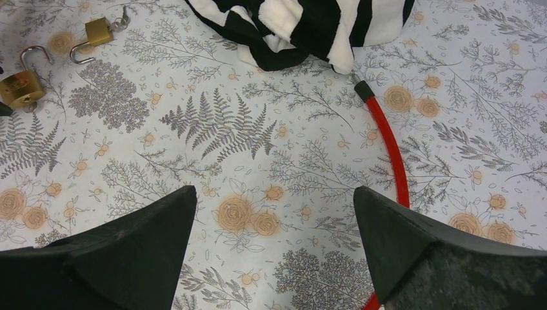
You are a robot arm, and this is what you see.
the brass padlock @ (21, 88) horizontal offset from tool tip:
343 millimeters left
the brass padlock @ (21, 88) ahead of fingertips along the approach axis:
228 millimeters
